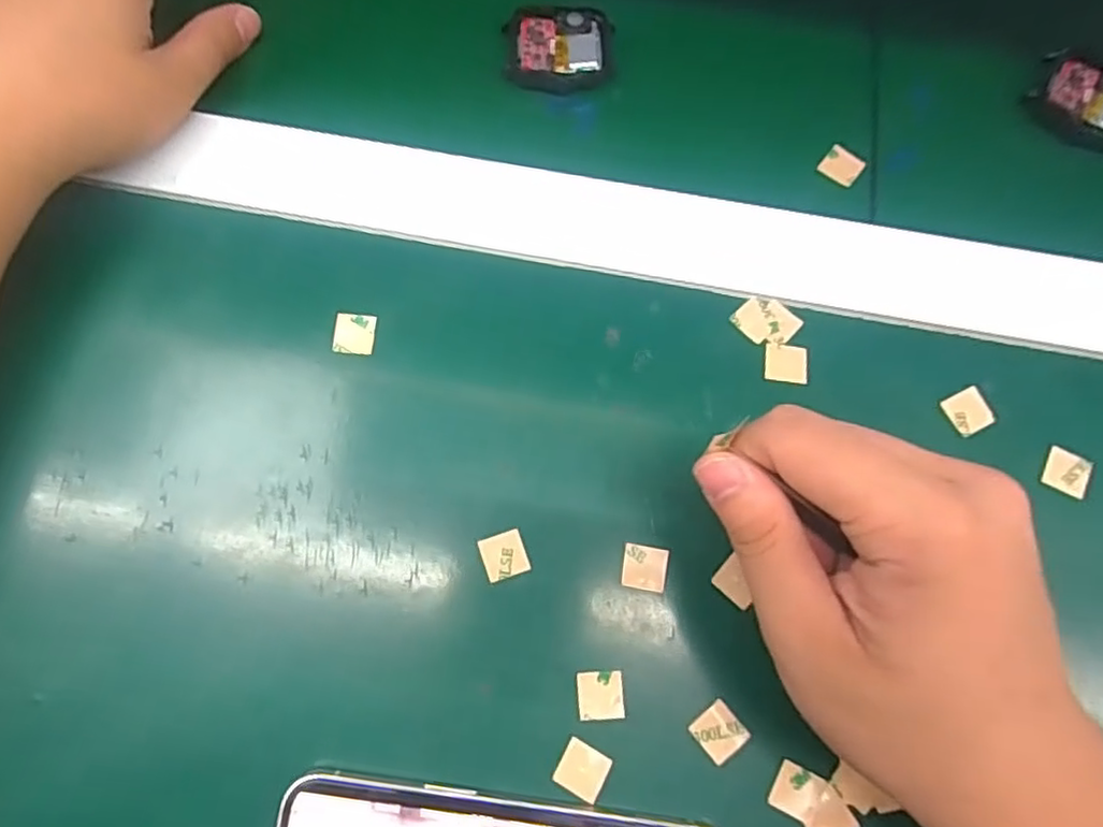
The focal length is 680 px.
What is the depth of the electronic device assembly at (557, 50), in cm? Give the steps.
Edge pixels: (507, 50), (611, 50)
True size ≈ 4.5 cm
Apparent size = 611 - 507 = 104 px
Distance from the camera = focal length × true size / apparent size = 680 × 4.5 / 104 = 29.4 cm
